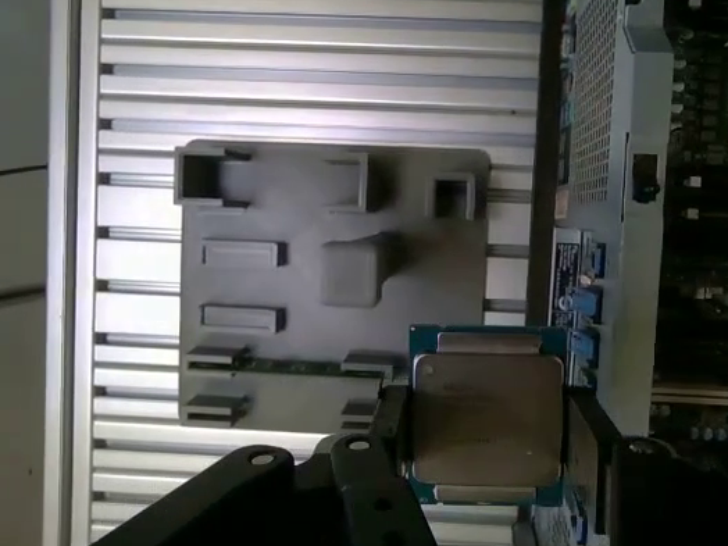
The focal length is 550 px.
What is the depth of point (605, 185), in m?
0.250
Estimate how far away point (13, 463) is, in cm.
128.5
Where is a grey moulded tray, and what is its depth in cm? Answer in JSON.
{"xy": [268, 221], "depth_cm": 39.0}
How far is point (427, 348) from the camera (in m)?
0.161
